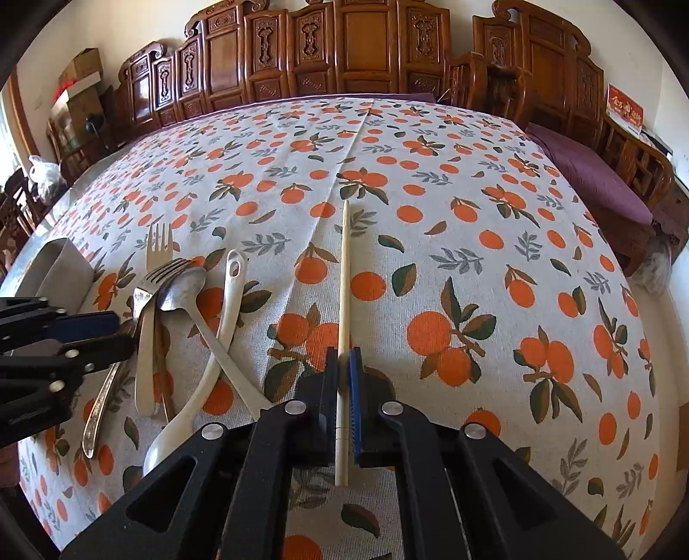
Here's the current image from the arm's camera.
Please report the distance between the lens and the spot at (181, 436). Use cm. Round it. The spot at (181, 436) sits about 10cm away.
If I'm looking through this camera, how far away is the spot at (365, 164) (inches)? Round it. I'd estimate 10in.
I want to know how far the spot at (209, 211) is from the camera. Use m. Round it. The depth is 0.22m.
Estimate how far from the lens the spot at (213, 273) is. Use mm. Its depth is about 174mm.
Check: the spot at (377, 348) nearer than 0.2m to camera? Yes
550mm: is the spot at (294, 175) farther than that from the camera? No
